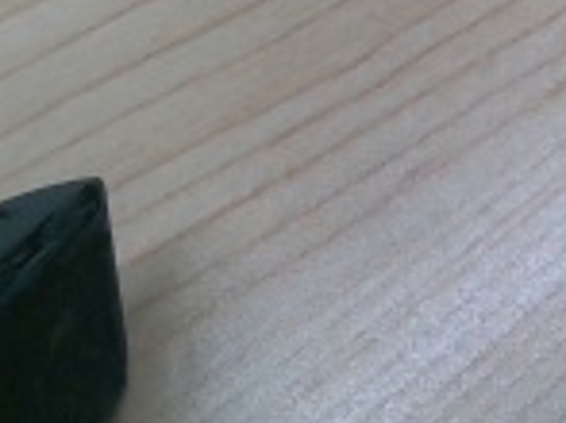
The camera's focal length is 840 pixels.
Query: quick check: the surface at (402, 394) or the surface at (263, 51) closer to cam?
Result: The surface at (402, 394)
